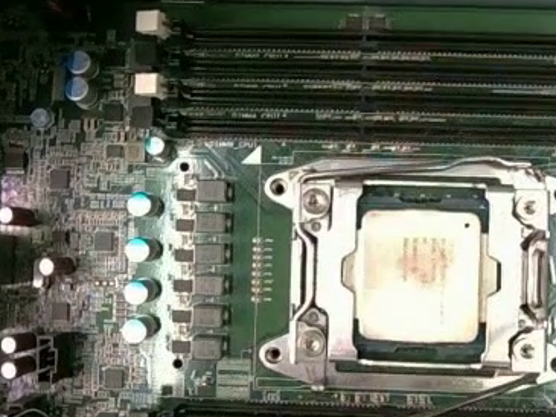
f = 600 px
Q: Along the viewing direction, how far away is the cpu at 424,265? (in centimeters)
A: The cpu at 424,265 has a depth from the camera of 19 cm.
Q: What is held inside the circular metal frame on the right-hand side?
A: The frame is angular, not circular; it holds a processor.
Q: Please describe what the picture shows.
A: The picture shows a close view of a computer circuit board with a processor secured in a metal socket frame, memory slots above it, and numerous small electronic components to its left.
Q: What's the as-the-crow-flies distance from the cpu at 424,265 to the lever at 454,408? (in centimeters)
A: The vector from the cpu at 424,265 to the lever at 454,408 has a length of 5 cm.
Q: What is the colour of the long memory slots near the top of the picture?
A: The long memory slots are black.
